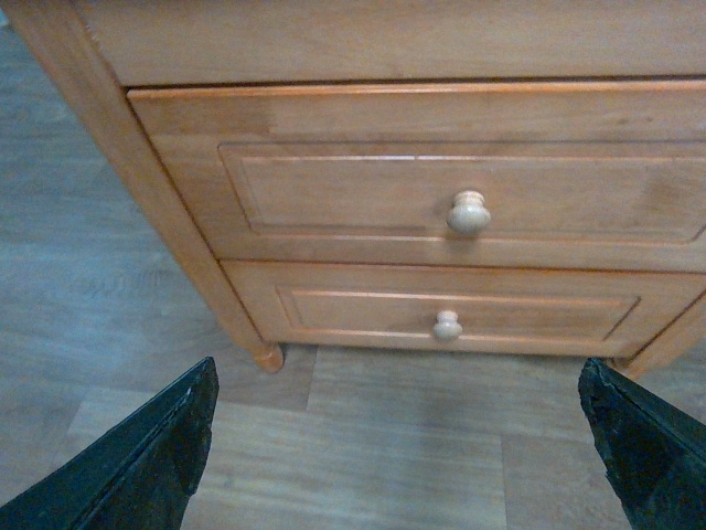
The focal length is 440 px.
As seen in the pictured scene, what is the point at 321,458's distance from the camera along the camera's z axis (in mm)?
493

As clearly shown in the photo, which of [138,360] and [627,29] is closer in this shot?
[627,29]

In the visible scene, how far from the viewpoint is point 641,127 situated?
0.21m

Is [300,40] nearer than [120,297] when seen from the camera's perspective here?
Yes

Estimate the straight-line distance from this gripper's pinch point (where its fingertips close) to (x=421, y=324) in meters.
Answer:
0.31

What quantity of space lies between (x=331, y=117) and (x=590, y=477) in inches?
18.05

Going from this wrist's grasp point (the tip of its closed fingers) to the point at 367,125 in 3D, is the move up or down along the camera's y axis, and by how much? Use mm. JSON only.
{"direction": "up", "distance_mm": 98}

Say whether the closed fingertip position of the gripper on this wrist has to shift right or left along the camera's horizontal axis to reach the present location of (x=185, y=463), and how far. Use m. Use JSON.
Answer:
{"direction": "left", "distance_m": 0.040}

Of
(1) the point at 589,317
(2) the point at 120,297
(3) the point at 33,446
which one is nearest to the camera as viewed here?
(1) the point at 589,317

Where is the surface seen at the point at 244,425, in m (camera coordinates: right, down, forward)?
(-0.130, 0.185, 0.522)

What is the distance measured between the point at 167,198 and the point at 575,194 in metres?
0.26

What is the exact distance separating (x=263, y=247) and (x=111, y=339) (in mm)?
407

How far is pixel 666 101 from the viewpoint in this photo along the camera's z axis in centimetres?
20.3

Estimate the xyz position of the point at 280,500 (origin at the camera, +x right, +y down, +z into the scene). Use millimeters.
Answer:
(-79, 248, 471)

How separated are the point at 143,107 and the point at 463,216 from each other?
0.609 ft

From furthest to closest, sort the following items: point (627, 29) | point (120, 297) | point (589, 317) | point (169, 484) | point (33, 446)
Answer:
point (120, 297)
point (33, 446)
point (589, 317)
point (627, 29)
point (169, 484)

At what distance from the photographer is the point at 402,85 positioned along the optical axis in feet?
0.70

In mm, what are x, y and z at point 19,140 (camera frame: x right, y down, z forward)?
(-684, -265, 889)

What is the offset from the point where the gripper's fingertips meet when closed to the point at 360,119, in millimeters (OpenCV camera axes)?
(-4, -101, 127)

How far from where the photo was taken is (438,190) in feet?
0.86

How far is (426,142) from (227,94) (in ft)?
0.35

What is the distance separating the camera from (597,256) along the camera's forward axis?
298 mm

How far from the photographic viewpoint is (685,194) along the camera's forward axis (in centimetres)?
24.6

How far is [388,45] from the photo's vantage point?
196mm

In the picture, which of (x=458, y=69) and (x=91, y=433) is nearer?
(x=458, y=69)

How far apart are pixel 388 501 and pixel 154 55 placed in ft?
1.47

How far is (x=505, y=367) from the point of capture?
1.755ft
